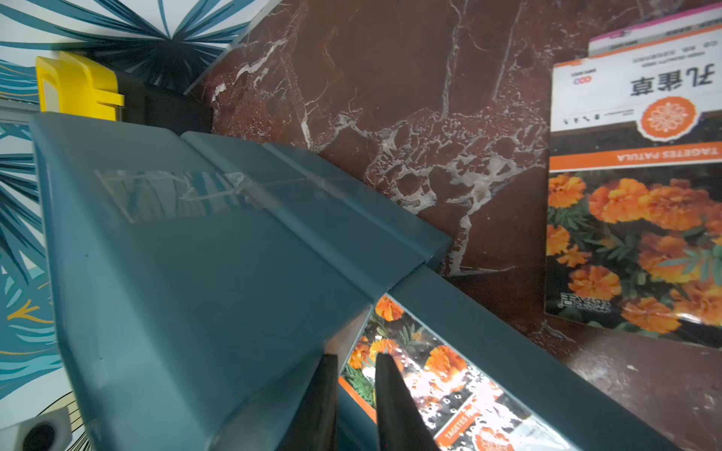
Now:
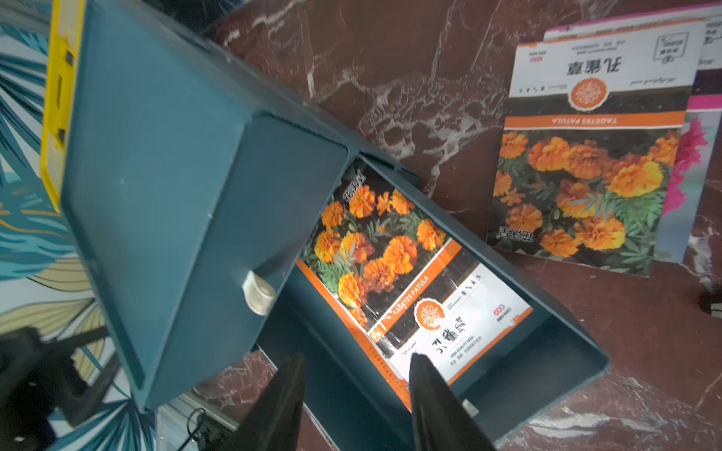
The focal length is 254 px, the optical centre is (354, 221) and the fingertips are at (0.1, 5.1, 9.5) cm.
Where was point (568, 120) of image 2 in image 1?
[641, 156]
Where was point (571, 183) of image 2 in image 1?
[657, 237]
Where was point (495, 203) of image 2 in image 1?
[550, 263]
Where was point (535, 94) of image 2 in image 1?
[587, 125]
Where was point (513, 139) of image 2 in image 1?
[564, 184]
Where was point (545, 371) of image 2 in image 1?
out of view
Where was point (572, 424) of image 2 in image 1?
out of view
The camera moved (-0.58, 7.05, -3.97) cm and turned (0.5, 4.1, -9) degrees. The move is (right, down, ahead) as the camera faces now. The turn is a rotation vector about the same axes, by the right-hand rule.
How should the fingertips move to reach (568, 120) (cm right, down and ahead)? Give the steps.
In image 1: (641, 156)
Lens distortion: small
Corrected for the turn = (641, 156) rotated by (-0.5, -4.1, 9) degrees = (608, 204)
Shift in y = 204 - 120 = 84 px
Pixels from centre = 204 - 221 = -17 px
Depth = (focal length * move down - pixels from centre * move ahead) / shift = (254 * 7.05 - (-17) * (-3.97)) / 84 = (1790.7 - 67.49) / 84 = 1723.21 / 84 = 20.5 cm
Right of the camera ~ 17.3 cm
Down from the camera ~ -7.6 cm
Offset = (right, down, depth) - fingertips = (17.3, -7.6, 20.5) - (0.1, 5.1, 9.5) = (17.2, -12.7, 11.0) cm
Between the fingers? no
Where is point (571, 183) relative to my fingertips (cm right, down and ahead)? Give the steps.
In image 1: (657, 237)
Lens distortion: small
Corrected for the turn = (657, 237) rotated by (-0.5, -4.1, 9) degrees = (611, 280)
Shift in y = 280 - 183 = 97 px
Pixels from centre = 280 - 221 = 59 px
Depth = (focal length * move down - pixels from centre * move ahead) / shift = (254 * 7.05 - 59 * (-3.97)) / 97 = (1790.7 - (-234.23)) / 97 = 2024.93 / 97 = 20.9 cm
Right of the camera ~ 17.9 cm
Down from the camera ~ -2.9 cm
Offset = (right, down, depth) - fingertips = (17.9, -2.9, 20.9) - (0.1, 5.1, 9.5) = (17.8, -8.0, 11.4) cm
Between the fingers? no
